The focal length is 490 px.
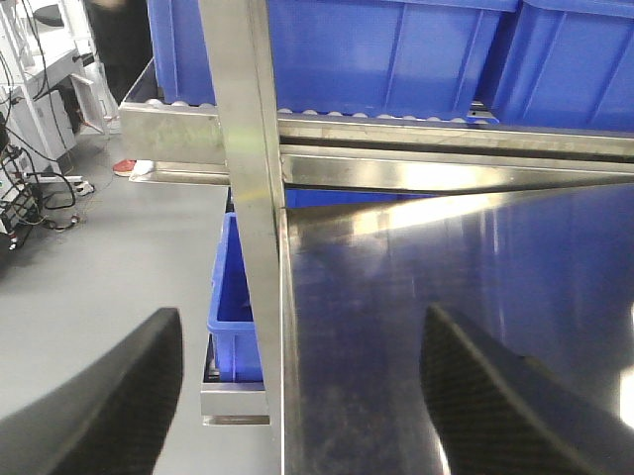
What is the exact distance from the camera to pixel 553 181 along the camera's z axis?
0.633 metres

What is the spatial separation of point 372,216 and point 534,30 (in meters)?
0.309

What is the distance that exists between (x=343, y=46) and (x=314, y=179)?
187mm

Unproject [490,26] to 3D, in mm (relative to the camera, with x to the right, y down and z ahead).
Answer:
(242, -248, 642)

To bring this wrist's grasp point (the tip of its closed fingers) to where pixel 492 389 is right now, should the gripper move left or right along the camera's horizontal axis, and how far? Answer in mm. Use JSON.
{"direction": "right", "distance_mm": 31}

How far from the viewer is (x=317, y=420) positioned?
36.3cm

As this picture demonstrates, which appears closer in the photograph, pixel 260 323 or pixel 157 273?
pixel 260 323

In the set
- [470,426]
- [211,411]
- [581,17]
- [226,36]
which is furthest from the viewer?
[211,411]

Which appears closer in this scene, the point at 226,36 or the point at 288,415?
the point at 288,415

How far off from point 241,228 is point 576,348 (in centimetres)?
38.5

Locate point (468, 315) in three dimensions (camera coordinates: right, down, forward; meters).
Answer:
(0.148, 0.090, 0.446)

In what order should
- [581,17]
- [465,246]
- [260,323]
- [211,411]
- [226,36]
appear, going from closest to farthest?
[226,36]
[465,246]
[581,17]
[260,323]
[211,411]

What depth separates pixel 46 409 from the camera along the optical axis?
0.075 metres

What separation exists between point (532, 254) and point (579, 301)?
0.242 ft

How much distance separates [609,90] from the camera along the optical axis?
2.176 ft

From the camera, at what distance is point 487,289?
0.473 m

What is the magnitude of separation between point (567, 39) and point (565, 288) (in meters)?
0.340

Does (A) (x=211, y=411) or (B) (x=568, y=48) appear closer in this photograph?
(B) (x=568, y=48)

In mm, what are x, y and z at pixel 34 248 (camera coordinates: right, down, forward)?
(-1046, 125, 1912)

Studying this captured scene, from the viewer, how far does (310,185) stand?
0.619 meters

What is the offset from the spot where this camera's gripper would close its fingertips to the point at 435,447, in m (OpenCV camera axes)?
(0.090, 0.130, 0.221)

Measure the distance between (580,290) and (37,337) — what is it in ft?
5.119

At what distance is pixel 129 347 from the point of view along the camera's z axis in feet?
0.310

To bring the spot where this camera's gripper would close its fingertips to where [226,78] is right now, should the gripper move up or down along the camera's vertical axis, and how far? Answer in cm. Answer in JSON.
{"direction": "up", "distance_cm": 17.6}

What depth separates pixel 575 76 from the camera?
65.1 cm

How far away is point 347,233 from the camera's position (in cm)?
56.0

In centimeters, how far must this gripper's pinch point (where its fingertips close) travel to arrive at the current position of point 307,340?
31.8
